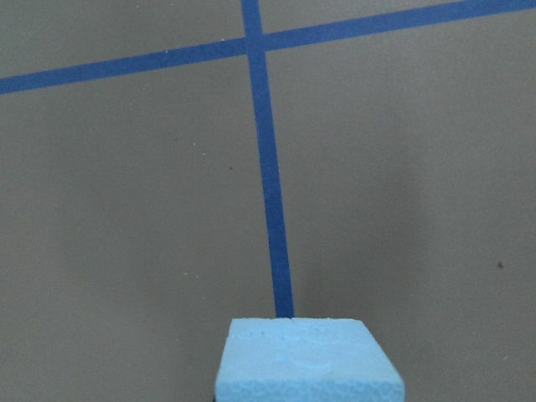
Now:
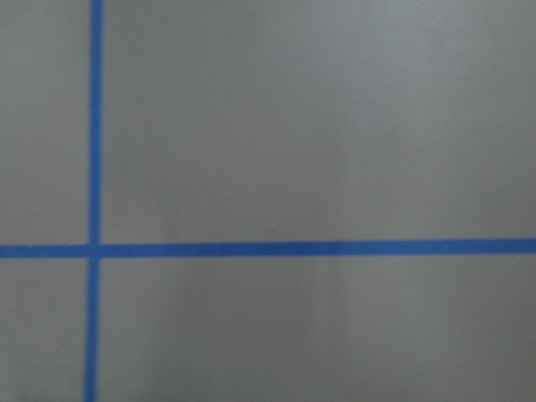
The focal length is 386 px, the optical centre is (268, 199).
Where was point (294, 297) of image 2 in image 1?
out of view
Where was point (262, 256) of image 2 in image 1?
[509, 12]
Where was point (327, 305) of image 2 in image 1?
out of view
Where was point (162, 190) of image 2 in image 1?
out of view
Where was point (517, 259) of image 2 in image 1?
out of view
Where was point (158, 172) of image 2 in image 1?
out of view
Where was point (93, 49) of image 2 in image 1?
out of view
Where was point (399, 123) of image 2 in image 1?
out of view
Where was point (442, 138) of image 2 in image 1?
out of view
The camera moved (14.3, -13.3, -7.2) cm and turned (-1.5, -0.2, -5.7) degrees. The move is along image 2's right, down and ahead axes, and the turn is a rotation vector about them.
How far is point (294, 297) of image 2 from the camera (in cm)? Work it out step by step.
Match in image 1: out of view, so can't triangulate
Depth ≈ 27.0 cm
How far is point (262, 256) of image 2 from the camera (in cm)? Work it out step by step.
Match in image 1: (509, 12)
Lens distortion: small
With the camera's turn undone = (509, 12) rotated by (1.5, 0.2, 5.7) degrees = (532, 24)
Shift in x = 532 − 262 = 270 px
Pixels from centre = 532 − 268 = 264 px
Depth = (focal length × move right − pixels from centre × move ahead) ÷ shift = (386 × 14.3 − 264 × (-7.2)) ÷ 270 = (5519.8 − (-1900.8)) ÷ 270 = 7420.6 ÷ 270 = 27.5 cm
